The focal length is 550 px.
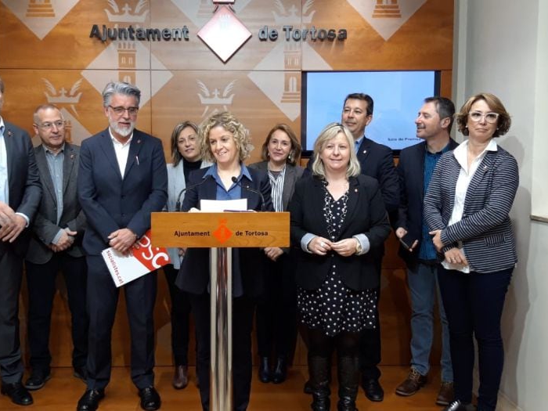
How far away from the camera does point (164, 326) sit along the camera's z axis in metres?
3.99

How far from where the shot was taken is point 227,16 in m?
3.92

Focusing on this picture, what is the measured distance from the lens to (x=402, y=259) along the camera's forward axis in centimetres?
394

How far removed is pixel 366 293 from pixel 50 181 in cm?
208

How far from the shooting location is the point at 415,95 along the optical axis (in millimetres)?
4035

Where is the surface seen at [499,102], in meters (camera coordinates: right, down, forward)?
(1.13, -0.51, 2.85)

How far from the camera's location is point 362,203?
284 cm

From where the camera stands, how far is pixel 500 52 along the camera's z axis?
344 cm

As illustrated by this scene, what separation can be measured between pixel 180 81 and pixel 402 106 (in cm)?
161

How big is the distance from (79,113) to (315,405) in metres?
2.53

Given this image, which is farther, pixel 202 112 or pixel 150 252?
pixel 202 112

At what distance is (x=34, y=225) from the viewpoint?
337 cm

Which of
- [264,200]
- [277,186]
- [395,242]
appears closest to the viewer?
[264,200]

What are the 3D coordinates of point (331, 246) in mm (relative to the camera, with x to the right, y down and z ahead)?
(280, 200, 2739)

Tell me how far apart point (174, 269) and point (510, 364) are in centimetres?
209

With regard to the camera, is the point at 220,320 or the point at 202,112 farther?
the point at 202,112

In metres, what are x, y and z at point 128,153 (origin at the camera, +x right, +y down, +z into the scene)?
(-0.84, -0.30, 3.14)

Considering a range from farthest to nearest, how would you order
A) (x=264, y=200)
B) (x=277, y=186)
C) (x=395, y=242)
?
(x=395, y=242), (x=277, y=186), (x=264, y=200)

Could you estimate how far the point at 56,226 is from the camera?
11.1 ft

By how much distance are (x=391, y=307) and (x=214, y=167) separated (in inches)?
78.1

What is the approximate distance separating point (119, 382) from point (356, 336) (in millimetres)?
1742

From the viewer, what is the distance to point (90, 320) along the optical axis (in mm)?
3125
